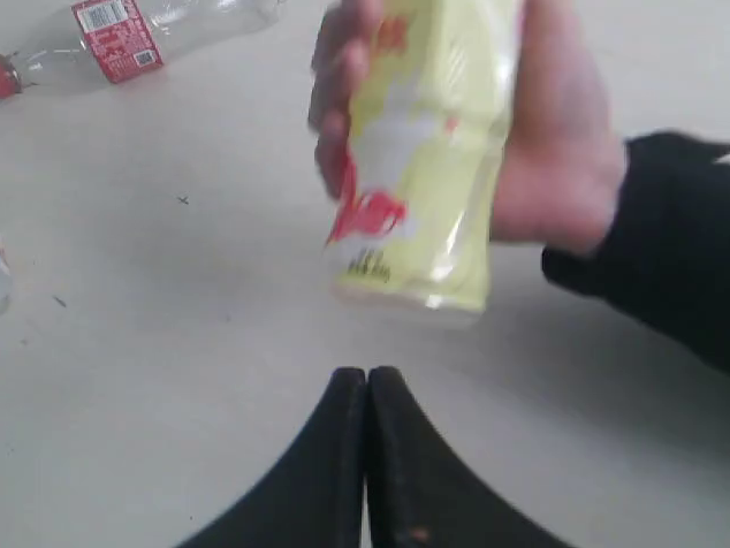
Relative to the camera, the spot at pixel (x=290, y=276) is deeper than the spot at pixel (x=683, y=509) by 7.5 cm.
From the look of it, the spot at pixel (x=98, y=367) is 36.3 cm from the camera.
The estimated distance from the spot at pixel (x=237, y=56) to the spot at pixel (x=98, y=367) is 28.1 cm.
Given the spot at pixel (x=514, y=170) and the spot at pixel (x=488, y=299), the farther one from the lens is the spot at pixel (x=488, y=299).
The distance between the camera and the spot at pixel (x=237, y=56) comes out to 48.4 cm.
